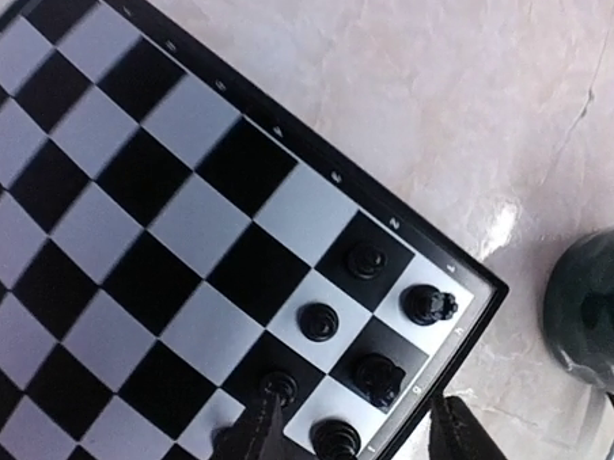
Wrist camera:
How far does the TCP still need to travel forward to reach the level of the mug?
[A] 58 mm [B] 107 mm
[A]

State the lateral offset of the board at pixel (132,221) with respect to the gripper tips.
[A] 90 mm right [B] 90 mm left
[B]

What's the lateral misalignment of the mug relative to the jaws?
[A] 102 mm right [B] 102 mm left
[A]

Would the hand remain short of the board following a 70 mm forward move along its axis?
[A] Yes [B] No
[A]

